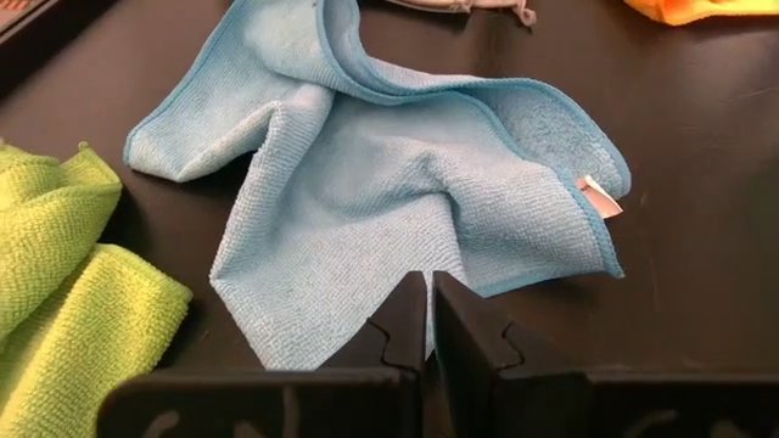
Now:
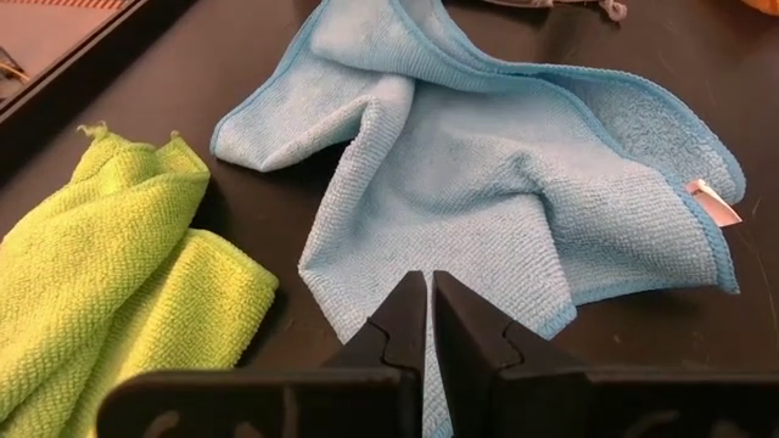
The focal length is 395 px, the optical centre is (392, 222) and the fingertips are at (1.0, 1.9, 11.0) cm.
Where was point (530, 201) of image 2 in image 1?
[437, 200]
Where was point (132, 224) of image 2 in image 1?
[24, 242]
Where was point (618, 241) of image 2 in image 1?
[517, 234]
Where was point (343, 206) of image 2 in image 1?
[253, 213]
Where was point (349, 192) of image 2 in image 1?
[259, 199]
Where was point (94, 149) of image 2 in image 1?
out of view
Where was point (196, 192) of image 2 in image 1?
[104, 205]
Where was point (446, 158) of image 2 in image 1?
[361, 161]
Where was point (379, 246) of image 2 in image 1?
[294, 251]
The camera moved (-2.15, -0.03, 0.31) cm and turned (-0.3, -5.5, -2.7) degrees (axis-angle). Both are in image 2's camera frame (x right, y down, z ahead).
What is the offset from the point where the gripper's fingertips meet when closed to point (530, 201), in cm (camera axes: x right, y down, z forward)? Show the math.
Same point in image 1: (437, 200)
Lens distortion: small
Without the rotation = (437, 200) rotated by (0.3, 5.5, 2.7) degrees = (477, 201)
Shift in x = 477 - 530 = -53 px
Pixels from centre = 477 - 392 = 85 px
Depth = (focal length * move right - pixels from centre * move ahead) / shift = (395 * (-2.15) - 85 * 0.31) / (-53) = (-849.25 - 26.35) / (-53) = -875.6 / (-53) = 16.5 cm
Right of the camera = (x - centre x) * depth / focal length = (530 - 392) * 16.5 / 395 = 5.8 cm
Down from the camera = (y - centre y) * depth / focal length = (201 - 222) * 16.5 / 395 = -0.9 cm
From the fingertips = (right, down, depth) - fingertips = (5.8, -0.9, 16.5) - (1.0, 1.9, 11.0) = (4.8, -2.8, 5.5) cm
Between the fingers? no
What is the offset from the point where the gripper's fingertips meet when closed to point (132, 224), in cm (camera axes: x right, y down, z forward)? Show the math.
Same point in image 1: (24, 242)
Lens distortion: small
Without the rotation = (24, 242) rotated by (0.3, 5.5, 2.7) degrees = (89, 223)
Shift in x = 89 - 132 = -43 px
Pixels from centre = 89 - 392 = -303 px
Depth = (focal length * move right - pixels from centre * move ahead) / shift = (395 * (-2.15) - (-303) * 0.31) / (-43) = (-849.25 - (-93.93)) / (-43) = -755.32 / (-43) = 17.6 cm
Right of the camera = (x - centre x) * depth / focal length = (132 - 392) * 17.6 / 395 = -11.6 cm
Down from the camera = (y - centre y) * depth / focal length = (224 - 222) * 17.6 / 395 = 0.1 cm
From the fingertips = (right, down, depth) - fingertips = (-11.6, 0.1, 17.6) - (1.0, 1.9, 11.0) = (-12.6, -1.8, 6.6) cm
Between the fingers? no
